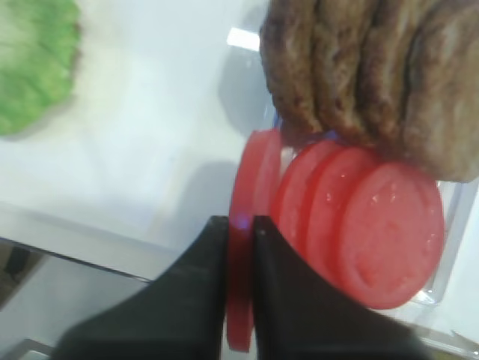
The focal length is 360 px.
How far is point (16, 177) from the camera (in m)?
0.24
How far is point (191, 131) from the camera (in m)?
0.23
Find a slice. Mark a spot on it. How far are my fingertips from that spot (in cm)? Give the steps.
Where the fingertips would meet: at (240, 243), depth ≈ 12.2 cm
Slice: at (391, 223), depth ≈ 19.4 cm
Forward = object depth − fingertip depth = 19.4 − 12.2 = 7.2 cm
Right of the fingertips ≈ 8.0 cm
Down from the fingertips ≈ 0.4 cm
Distance = √(forward² + right² + down²) = √(7.2² + 8.0² + 0.4²) = 10.8 cm
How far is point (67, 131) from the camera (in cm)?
23.6
